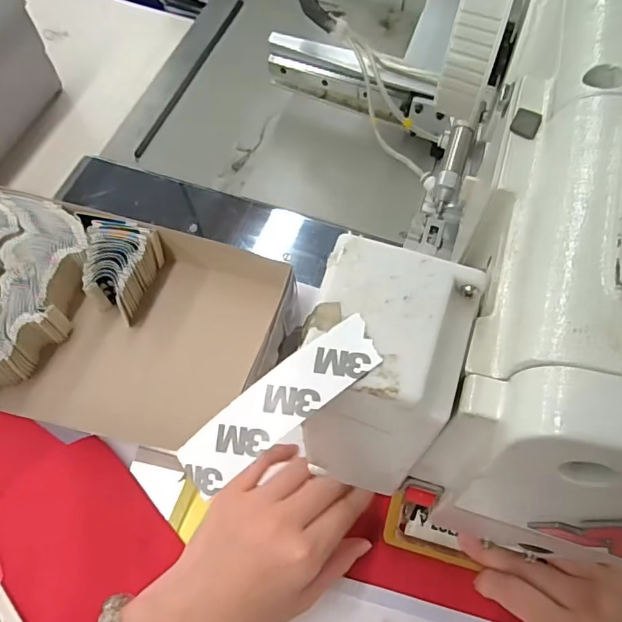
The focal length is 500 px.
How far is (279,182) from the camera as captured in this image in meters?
0.501

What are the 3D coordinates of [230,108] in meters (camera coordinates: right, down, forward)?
(-0.076, -0.198, 0.539)

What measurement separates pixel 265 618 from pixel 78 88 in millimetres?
558

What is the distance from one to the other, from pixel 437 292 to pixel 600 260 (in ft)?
0.145

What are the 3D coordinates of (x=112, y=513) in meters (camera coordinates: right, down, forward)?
(-0.127, 0.134, 0.331)

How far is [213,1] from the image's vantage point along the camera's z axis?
64.7cm

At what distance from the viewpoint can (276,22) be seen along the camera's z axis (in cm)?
59.6

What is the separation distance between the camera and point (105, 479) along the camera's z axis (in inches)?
13.56

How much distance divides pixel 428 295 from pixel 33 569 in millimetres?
322

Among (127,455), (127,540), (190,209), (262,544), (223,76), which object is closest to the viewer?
(262,544)

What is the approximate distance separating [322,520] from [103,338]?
235 mm

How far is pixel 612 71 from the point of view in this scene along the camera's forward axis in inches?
6.77

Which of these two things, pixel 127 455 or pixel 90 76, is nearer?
pixel 127 455

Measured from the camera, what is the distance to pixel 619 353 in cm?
11.5

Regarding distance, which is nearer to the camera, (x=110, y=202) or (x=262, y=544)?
(x=262, y=544)

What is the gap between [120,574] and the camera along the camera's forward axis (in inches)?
12.35

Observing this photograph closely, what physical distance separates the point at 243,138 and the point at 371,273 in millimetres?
416

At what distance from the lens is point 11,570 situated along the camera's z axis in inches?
12.61

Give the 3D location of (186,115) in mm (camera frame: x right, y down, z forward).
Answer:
(-121, -193, 548)

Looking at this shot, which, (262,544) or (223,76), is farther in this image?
(223,76)

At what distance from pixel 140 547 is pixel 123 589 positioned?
2.5 centimetres

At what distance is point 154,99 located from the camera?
0.569 meters

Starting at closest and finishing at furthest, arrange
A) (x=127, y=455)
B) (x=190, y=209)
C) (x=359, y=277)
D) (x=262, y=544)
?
(x=359, y=277), (x=262, y=544), (x=127, y=455), (x=190, y=209)
